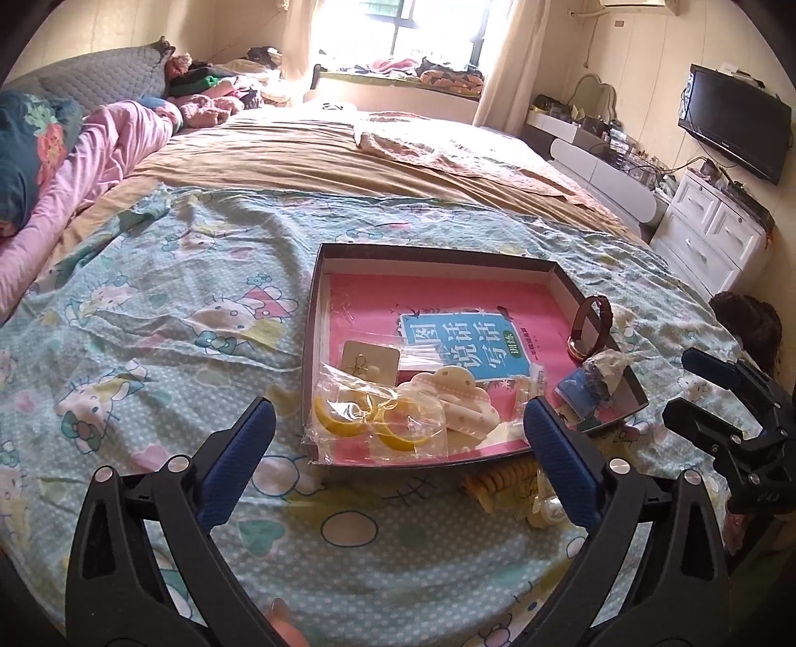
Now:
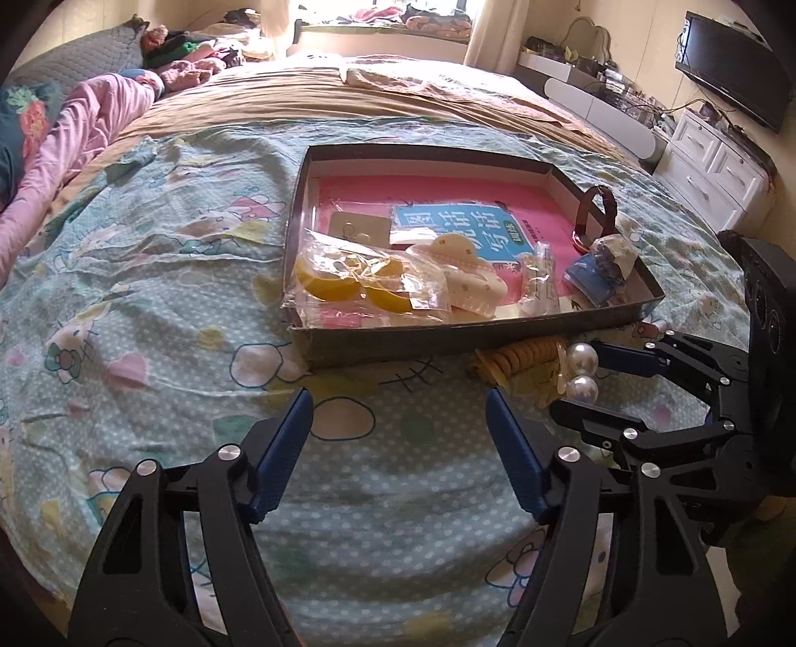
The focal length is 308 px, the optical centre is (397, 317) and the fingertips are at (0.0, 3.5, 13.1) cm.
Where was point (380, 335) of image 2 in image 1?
[385, 469]
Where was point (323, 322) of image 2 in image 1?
[338, 456]
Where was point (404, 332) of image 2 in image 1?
[405, 468]
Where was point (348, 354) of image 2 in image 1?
[357, 477]
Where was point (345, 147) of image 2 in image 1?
[357, 247]
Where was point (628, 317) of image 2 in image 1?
[611, 425]
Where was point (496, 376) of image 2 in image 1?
[480, 496]
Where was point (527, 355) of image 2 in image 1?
[510, 475]
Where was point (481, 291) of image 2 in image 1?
[476, 422]
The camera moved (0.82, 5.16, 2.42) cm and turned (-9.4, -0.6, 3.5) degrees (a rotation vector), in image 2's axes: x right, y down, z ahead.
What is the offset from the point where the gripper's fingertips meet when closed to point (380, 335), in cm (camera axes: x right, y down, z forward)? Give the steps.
Match in image 1: (385, 469)
Lens distortion: too large to triangulate
Depth ≈ 14.9 cm
Right of the camera = (x - centre x) × depth / focal length = (380 - 397) × 14.9 / 308 = -0.8 cm
Down from the camera = (y - centre y) × depth / focal length = (335 - 317) × 14.9 / 308 = 0.9 cm
From the fingertips = (right, down, depth) - fingertips = (-0.8, 0.9, 14.9) - (0.0, 3.5, 13.1) = (-0.8, -2.6, 1.8) cm
If I closed now, would that point be between the fingertips? no
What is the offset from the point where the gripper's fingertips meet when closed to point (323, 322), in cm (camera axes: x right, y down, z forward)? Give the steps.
Match in image 1: (338, 456)
Lens distortion: too large to triangulate
Depth ≈ 14.8 cm
Right of the camera = (x - centre x) × depth / focal length = (323 - 397) × 14.8 / 308 = -3.6 cm
Down from the camera = (y - centre y) × depth / focal length = (322 - 317) × 14.8 / 308 = 0.2 cm
From the fingertips = (right, down, depth) - fingertips = (-3.6, 0.2, 14.8) - (0.0, 3.5, 13.1) = (-3.6, -3.3, 1.7) cm
If I closed now, would that point be between the fingertips? no
